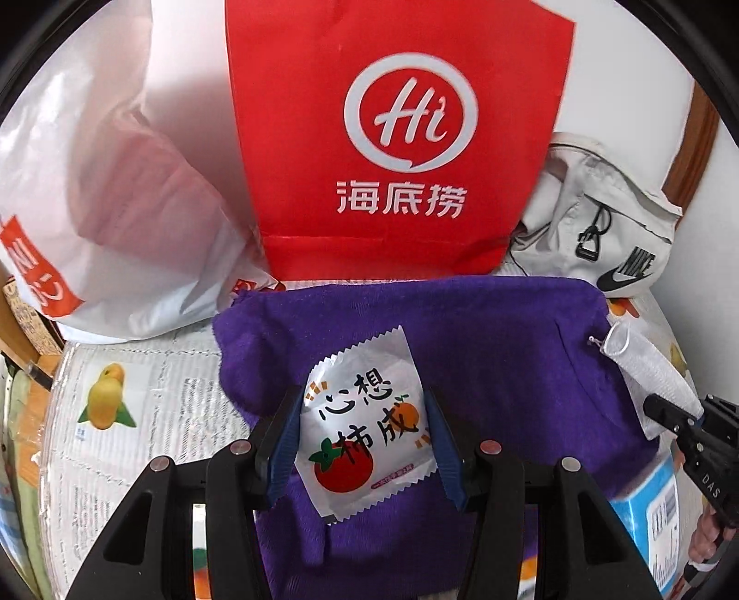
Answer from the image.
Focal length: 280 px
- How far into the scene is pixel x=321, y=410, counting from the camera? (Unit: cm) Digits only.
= 10.8
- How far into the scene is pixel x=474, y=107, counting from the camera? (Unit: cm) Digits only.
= 13.4
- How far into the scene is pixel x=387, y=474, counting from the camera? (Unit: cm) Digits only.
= 10.3
